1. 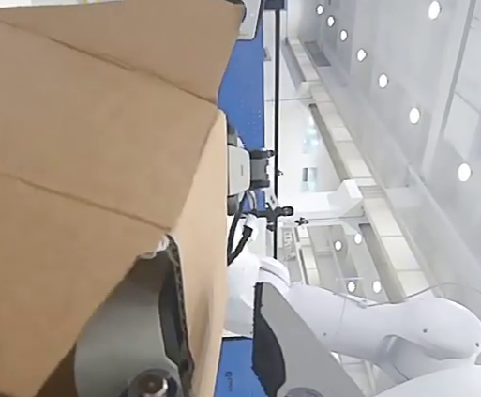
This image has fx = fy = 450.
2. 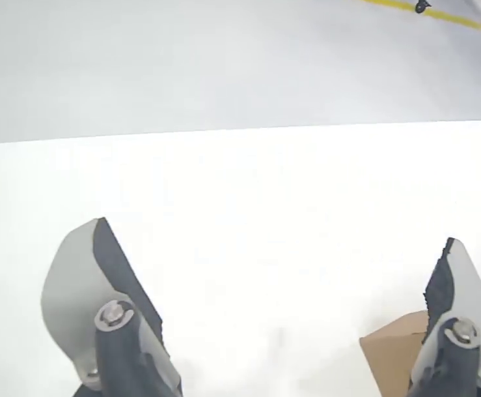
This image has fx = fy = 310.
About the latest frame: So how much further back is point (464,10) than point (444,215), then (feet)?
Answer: roughly 6.9 ft
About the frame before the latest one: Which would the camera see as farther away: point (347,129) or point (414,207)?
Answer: point (347,129)
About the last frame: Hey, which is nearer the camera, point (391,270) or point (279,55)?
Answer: point (391,270)
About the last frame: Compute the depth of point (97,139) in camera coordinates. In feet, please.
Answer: roughly 1.1 ft
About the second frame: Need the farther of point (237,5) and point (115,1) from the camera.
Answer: point (237,5)
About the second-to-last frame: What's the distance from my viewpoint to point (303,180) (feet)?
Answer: roughly 23.3 ft
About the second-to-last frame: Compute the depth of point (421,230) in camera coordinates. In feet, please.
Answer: roughly 20.7 ft
